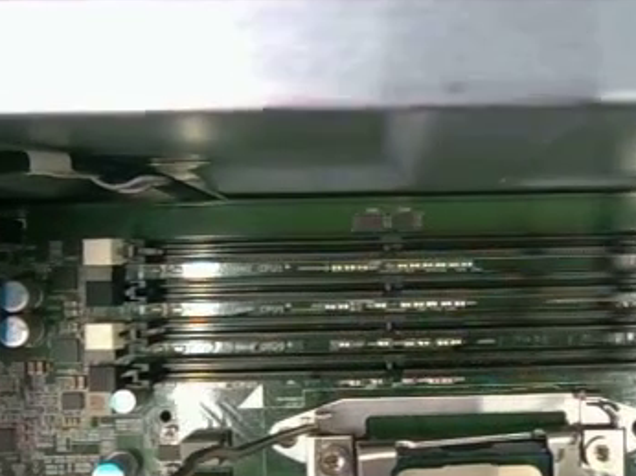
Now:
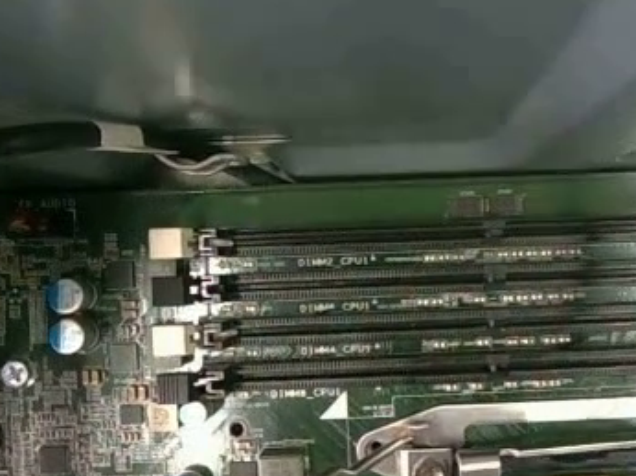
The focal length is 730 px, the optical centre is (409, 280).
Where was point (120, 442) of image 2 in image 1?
[61, 425]
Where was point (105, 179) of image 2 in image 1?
[49, 194]
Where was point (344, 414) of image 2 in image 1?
[260, 404]
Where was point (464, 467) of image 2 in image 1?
[364, 456]
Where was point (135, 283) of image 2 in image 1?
[76, 286]
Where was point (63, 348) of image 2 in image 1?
[9, 341]
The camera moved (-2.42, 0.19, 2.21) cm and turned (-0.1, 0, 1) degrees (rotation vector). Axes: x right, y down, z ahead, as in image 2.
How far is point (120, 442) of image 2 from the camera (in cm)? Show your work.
Same point in image 1: (61, 425)
Lens distortion: small
Corrected for the turn = (61, 425) rotated by (0.1, 0, -1) degrees = (64, 430)
Parallax in x = 64 - 120 = -56 px
Pixels from centre = 64 - 409 = -345 px
Depth = (focal length * move right - pixels from centre * move ahead) / parallax = (730 * (-2.42) - (-345) * 2.21) / (-56) = (-1766.6 - (-762.45)) / (-56) = -1004.15 / (-56) = 17.9 cm
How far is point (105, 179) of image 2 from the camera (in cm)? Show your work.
Same point in image 1: (49, 194)
Lens distortion: small
Corrected for the turn = (49, 194) rotated by (0.1, 0, -1) degrees = (47, 199)
Parallax in x = 47 - 105 = -58 px
Pixels from centre = 47 - 409 = -362 px
Depth = (focal length * move right - pixels from centre * move ahead) / parallax = (730 * (-2.42) - (-362) * 2.21) / (-58) = (-1766.6 - (-800.02)) / (-58) = -966.58 / (-58) = 16.7 cm
